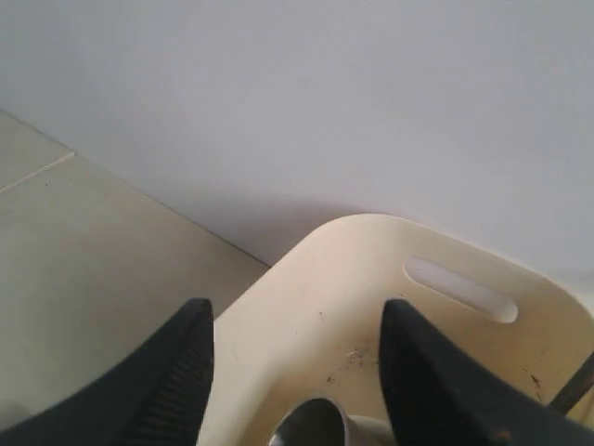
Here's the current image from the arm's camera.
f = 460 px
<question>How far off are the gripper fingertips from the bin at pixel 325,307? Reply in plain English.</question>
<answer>The distance from the fingertips to the bin at pixel 325,307 is 22.7 cm.</answer>
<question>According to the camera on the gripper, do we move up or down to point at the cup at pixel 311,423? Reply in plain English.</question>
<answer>To be aimed dead at the cup at pixel 311,423, I should move in my camera view down.</answer>
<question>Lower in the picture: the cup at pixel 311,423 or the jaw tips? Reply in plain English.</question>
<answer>The cup at pixel 311,423 is lower in the picture.</answer>
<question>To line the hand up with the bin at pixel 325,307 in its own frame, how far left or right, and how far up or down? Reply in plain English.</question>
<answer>Aligning the claw with the bin at pixel 325,307 in the gripper's frame takes 2.3 cm right and 11.7 cm down.</answer>
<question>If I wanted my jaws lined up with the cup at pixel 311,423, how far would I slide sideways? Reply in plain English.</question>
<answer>The lateral shift required before the jaws line up with the cup at pixel 311,423 is 0.9 cm right.</answer>
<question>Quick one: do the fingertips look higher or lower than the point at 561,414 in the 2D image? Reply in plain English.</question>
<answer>The fingertips are higher in the 2D image.</answer>
